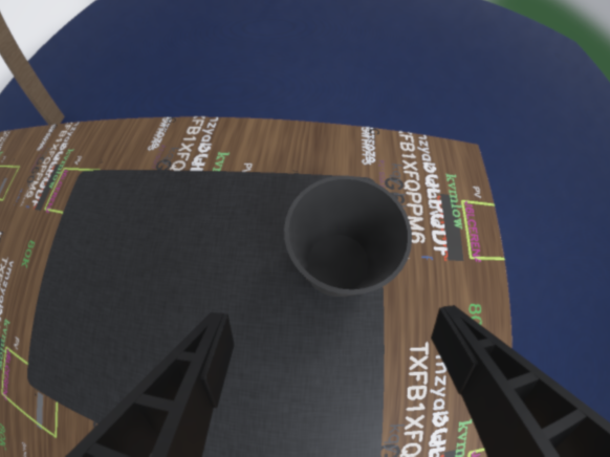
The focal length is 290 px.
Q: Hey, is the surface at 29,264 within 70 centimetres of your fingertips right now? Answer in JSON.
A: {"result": true}
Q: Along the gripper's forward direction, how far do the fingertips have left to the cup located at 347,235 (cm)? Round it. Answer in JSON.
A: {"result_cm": 16}
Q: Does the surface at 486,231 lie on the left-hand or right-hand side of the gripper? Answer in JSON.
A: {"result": "right"}
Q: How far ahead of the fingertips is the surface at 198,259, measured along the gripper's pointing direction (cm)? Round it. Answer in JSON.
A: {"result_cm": 15}
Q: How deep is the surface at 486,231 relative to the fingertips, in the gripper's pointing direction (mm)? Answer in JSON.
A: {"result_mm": 168}
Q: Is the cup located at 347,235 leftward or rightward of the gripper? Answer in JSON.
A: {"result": "right"}
